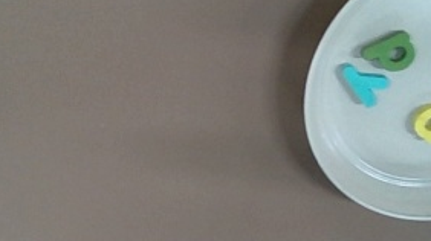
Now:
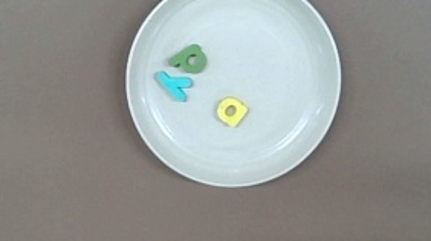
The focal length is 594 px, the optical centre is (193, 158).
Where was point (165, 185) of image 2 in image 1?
[321, 204]
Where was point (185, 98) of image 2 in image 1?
[374, 102]
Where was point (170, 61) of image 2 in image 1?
[363, 52]
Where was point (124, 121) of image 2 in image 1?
[284, 123]
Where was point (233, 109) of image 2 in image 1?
out of view
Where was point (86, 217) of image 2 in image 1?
[212, 235]
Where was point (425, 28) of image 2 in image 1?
out of view
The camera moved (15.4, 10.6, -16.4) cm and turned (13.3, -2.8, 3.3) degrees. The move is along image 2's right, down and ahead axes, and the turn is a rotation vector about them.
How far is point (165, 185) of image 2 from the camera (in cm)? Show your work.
Match in image 1: (321, 204)
Lens distortion: small
Without the rotation = (321, 204) rotated by (-13.3, 2.8, -3.3) degrees = (365, 340)
Shift in x = 365 - 165 = 200 px
Pixels from centre = 365 - 193 = 172 px
Depth = (focal length × move right - pixels from centre × move ahead) / shift = (594 × 15.4 - 172 × (-16.4)) / 200 = (9147.6 - (-2820.8)) / 200 = 11968.4 / 200 = 59.8 cm
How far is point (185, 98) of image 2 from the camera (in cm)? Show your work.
Match in image 1: (374, 102)
Lens distortion: small
Without the rotation = (374, 102) rotated by (-13.3, 2.8, -3.3) degrees = (407, 229)
Shift in x = 407 - 185 = 222 px
Pixels from centre = 407 - 193 = 214 px
Depth = (focal length × move right - pixels from centre × move ahead) / shift = (594 × 15.4 - 214 × (-16.4)) / 222 = (9147.6 - (-3509.6)) / 222 = 12657.2 / 222 = 57.0 cm
